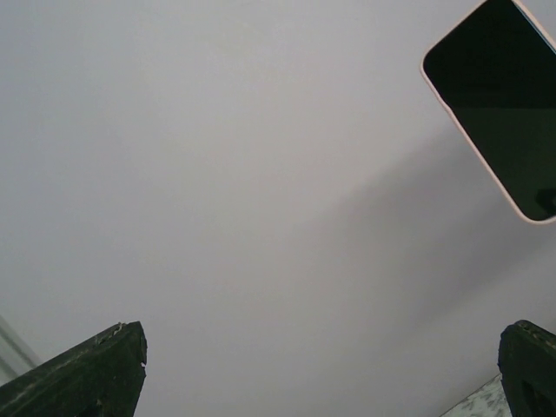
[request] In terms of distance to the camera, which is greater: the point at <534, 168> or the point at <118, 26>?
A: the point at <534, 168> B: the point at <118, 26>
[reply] B
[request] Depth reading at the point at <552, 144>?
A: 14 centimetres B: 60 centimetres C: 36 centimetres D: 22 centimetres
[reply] D
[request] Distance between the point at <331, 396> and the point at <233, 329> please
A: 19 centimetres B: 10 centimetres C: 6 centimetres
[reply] A
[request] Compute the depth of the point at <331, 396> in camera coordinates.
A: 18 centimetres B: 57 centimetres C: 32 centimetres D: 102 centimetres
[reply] B
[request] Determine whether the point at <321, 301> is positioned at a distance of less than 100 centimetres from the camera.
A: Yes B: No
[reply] A
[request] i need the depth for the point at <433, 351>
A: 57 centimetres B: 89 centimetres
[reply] A
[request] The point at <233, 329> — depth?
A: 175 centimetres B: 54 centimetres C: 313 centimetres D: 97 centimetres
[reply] B
